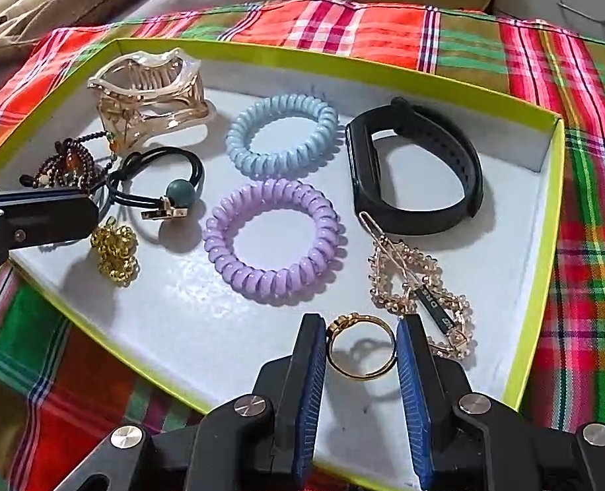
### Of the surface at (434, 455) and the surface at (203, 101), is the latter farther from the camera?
Yes

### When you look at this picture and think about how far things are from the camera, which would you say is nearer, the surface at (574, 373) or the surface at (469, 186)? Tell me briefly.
The surface at (574, 373) is closer.

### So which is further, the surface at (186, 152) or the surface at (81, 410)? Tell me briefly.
It's the surface at (186, 152).

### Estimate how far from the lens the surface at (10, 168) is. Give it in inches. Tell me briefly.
8.0 in.

